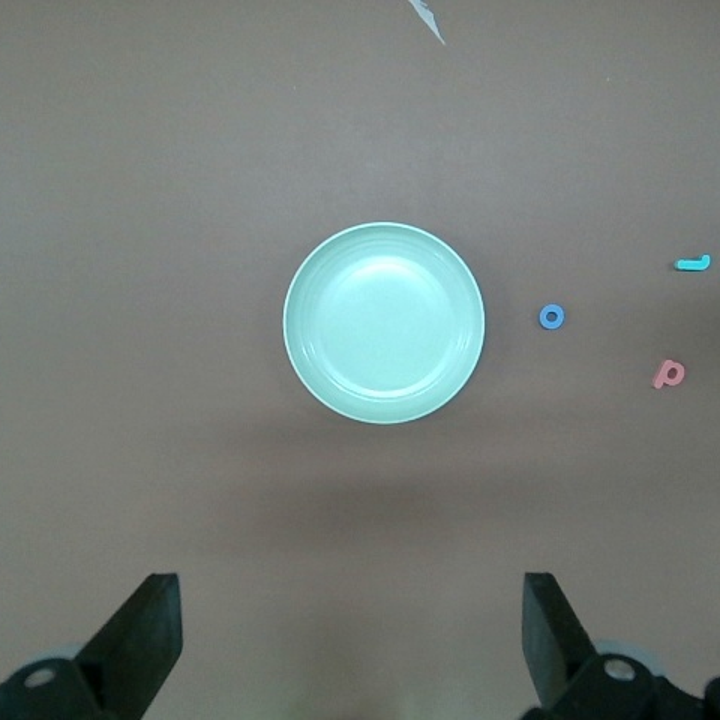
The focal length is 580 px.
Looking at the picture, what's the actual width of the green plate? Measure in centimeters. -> 19.5
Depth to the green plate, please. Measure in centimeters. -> 58.5
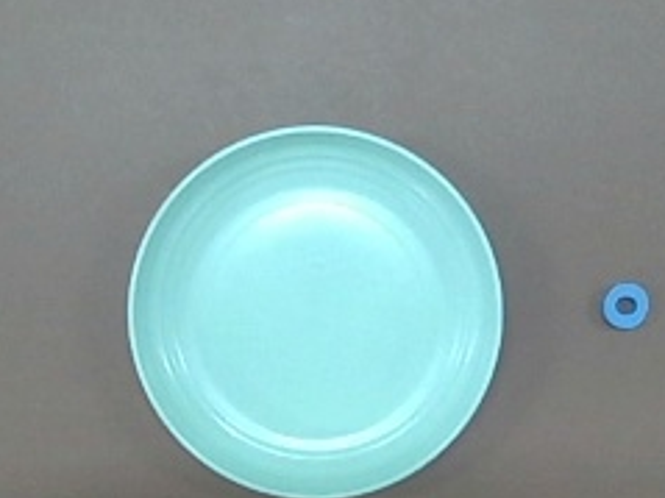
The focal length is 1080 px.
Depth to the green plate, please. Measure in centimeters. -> 58.2
